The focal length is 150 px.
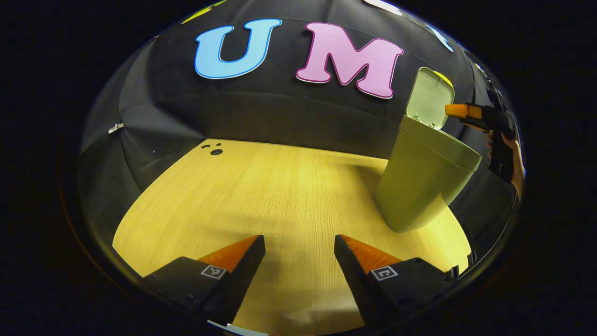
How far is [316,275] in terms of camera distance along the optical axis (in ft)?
0.706

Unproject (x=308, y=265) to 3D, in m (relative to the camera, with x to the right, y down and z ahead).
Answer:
(0.021, 0.201, 0.234)

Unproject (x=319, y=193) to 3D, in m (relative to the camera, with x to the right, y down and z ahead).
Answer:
(0.064, 0.068, 0.429)

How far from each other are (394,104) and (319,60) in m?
0.331

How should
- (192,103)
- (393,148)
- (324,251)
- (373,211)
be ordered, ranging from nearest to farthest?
1. (324,251)
2. (393,148)
3. (373,211)
4. (192,103)

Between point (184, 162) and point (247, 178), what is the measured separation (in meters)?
0.306

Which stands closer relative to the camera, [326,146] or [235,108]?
[235,108]

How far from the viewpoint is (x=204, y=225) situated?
0.273 metres

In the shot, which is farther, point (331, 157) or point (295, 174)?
point (331, 157)

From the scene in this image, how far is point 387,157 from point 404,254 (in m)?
0.515

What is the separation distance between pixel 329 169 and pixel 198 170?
48.3 centimetres

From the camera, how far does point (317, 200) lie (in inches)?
15.79

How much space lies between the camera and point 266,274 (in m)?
0.207

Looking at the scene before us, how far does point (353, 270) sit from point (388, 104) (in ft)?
1.946

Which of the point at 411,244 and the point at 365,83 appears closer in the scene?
the point at 411,244

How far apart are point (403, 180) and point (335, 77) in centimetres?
42.0

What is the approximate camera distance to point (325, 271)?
0.736 feet

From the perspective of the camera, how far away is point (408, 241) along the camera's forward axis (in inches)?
10.94

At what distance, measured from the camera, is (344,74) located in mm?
381

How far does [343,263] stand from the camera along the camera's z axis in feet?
0.352

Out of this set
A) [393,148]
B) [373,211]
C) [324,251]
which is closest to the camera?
[324,251]

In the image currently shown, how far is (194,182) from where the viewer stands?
1.270ft

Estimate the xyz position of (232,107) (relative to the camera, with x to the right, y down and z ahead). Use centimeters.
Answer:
(-25.6, -29.2, 49.5)
